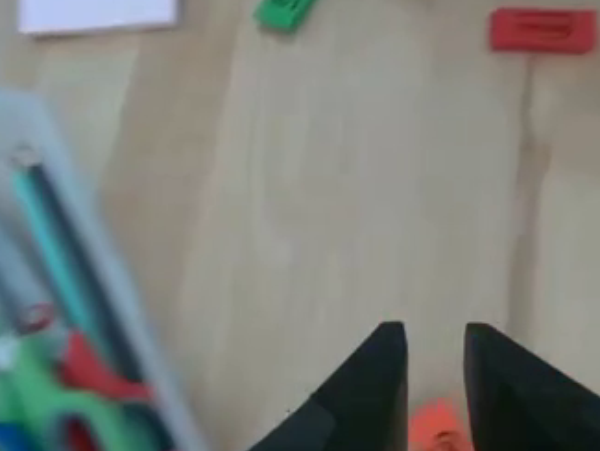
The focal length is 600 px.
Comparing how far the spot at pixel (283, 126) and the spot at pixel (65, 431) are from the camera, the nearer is the spot at pixel (65, 431).
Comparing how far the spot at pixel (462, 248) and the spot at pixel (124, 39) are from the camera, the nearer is the spot at pixel (462, 248).
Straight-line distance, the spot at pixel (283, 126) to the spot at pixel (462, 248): 10.0 centimeters.
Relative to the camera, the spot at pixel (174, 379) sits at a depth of 24.6 centimeters.
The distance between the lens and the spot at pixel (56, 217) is 27.4 centimeters.
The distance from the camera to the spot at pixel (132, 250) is 27.4 centimeters.
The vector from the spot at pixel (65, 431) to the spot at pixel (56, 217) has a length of 9.6 centimeters.
